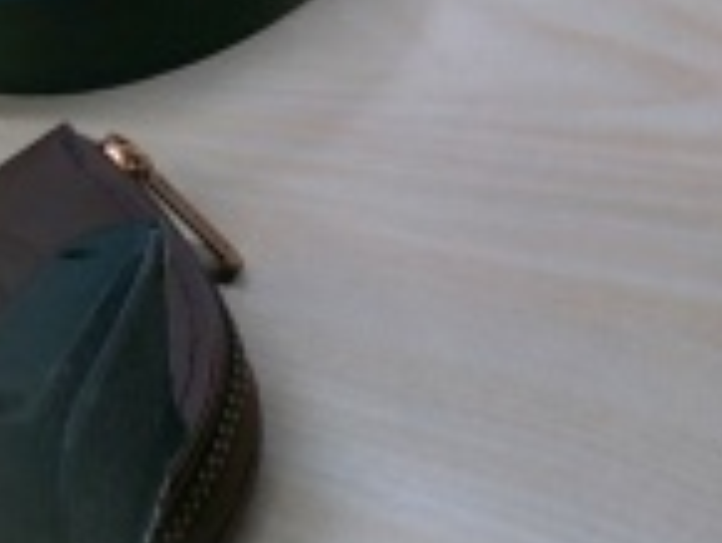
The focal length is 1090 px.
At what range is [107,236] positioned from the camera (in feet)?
0.328

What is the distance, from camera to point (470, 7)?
0.241m

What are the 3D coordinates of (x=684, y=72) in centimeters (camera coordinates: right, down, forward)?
(6.4, -4.0, 21.3)

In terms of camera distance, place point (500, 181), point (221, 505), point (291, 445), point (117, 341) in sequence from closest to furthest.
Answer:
1. point (117, 341)
2. point (221, 505)
3. point (291, 445)
4. point (500, 181)

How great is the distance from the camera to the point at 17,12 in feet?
0.776

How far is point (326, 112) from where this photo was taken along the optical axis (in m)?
0.231

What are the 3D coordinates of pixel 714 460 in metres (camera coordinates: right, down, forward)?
(0.053, 0.029, 0.164)

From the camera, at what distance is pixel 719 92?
208mm

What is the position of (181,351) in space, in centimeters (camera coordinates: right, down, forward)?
(-2.6, 1.2, 15.9)

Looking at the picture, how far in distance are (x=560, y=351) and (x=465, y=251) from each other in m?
0.028

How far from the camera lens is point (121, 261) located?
95 millimetres

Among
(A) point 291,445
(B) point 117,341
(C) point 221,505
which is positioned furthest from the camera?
(A) point 291,445

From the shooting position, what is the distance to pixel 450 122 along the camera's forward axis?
220 millimetres

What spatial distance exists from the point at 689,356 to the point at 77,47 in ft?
0.492

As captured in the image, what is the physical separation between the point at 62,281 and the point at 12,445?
23 mm

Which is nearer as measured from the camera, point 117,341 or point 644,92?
point 117,341

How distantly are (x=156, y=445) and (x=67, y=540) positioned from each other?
2.4 cm

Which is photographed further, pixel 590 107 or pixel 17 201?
pixel 590 107

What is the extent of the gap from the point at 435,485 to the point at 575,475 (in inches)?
0.86

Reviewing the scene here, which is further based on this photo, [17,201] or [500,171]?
[500,171]

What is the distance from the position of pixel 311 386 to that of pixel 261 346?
0.54 inches

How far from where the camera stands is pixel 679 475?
0.539ft

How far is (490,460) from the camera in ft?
0.569
